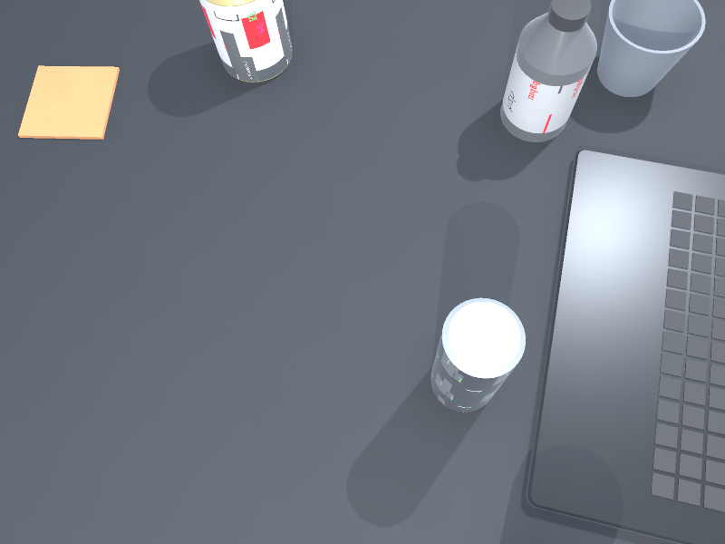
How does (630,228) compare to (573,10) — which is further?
(630,228)

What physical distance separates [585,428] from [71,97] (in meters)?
0.577

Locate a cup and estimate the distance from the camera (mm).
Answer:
[648, 31], 618 mm

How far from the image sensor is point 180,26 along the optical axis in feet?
2.236

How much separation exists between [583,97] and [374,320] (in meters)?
0.306

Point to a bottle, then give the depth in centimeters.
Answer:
(548, 71), 51.9 centimeters

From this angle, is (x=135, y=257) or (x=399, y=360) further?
(x=135, y=257)

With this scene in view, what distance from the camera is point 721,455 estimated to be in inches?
19.12

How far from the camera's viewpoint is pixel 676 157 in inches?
23.52

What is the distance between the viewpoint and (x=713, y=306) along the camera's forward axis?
1.737 feet

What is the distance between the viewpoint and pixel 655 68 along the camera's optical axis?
0.572 m

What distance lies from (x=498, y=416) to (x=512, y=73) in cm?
29.6

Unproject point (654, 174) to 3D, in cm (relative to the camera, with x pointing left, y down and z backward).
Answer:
(-26.5, -8.8, -57.8)

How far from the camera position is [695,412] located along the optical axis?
0.498 m

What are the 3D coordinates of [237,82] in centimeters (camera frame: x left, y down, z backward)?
(12.7, -19.3, -65.1)

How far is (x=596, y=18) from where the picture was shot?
0.662 m

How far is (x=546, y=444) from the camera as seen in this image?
0.495 metres

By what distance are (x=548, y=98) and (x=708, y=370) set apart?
0.258m

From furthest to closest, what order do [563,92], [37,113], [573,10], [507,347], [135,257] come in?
[37,113] → [135,257] → [563,92] → [573,10] → [507,347]
